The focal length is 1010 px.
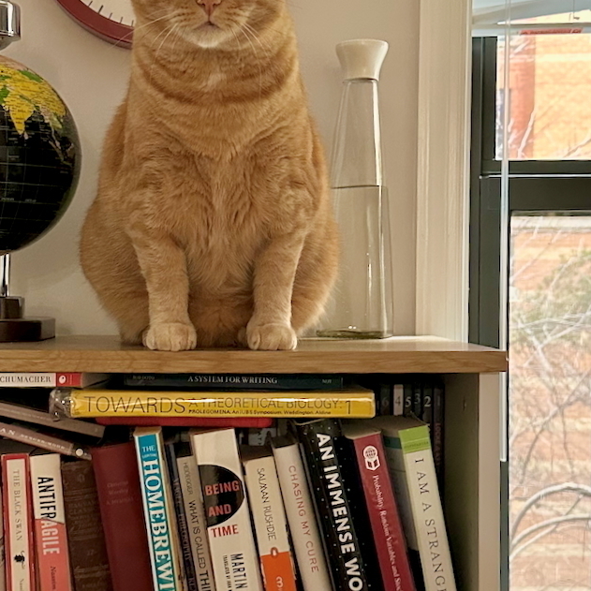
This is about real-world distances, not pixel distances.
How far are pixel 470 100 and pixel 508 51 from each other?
84mm

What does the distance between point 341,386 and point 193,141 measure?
0.96 feet

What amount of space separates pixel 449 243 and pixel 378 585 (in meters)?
0.51

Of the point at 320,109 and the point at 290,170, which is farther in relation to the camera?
the point at 320,109

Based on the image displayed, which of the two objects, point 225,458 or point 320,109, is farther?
point 320,109

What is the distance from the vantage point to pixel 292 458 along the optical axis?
40.0 inches

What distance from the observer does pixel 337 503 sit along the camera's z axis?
1007 millimetres

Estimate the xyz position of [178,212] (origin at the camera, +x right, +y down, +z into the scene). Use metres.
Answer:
(-0.12, -0.09, 1.06)

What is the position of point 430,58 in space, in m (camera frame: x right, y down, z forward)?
(0.17, -0.31, 1.36)

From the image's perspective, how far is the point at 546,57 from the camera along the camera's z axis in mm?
1562

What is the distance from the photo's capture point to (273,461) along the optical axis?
1015 millimetres

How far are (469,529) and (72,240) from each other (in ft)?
2.08

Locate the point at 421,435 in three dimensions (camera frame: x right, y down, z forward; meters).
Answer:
(0.13, 0.14, 1.03)

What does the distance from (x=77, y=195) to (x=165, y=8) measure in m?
0.37

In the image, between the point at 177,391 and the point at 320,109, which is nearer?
the point at 177,391

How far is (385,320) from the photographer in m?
1.27

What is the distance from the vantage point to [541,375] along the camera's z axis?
1.53m

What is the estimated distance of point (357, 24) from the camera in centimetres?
137

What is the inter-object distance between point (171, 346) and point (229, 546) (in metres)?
0.21

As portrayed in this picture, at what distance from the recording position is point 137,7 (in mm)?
1072

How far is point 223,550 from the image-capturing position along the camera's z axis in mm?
996
